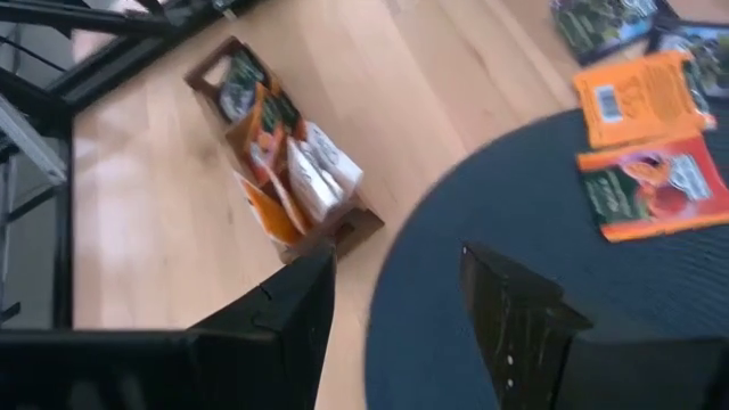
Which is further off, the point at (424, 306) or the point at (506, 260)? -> The point at (424, 306).
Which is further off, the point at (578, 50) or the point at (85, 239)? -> The point at (85, 239).
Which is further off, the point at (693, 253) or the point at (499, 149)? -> The point at (499, 149).
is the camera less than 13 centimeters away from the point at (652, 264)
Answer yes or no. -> No.
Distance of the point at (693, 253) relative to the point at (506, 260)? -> 22.3 centimeters.
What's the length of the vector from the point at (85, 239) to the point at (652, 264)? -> 57.4 centimeters.
